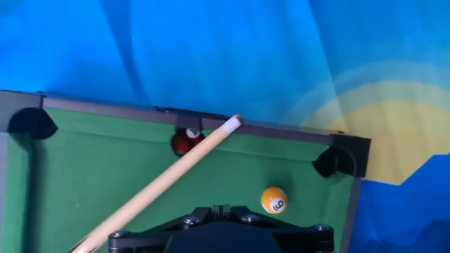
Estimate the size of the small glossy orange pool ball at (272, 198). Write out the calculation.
True size ≈ 2.5 cm
Endpoints: (264, 190), (283, 210)
Size in the image = √((283 - 264)² + (210 - 190)²) = 28 px
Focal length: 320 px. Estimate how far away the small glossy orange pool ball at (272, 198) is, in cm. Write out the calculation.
Depth = focal length × true size / size in the image = 320 × 2.5 / 28 = 28.6 cm
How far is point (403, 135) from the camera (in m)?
0.384
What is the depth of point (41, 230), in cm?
32.0
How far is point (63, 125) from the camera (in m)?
0.297
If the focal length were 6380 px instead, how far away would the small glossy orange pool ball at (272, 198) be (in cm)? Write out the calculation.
Depth = focal length × true size / size in the image = 6380 × 2.5 / 28 = 569.6 cm
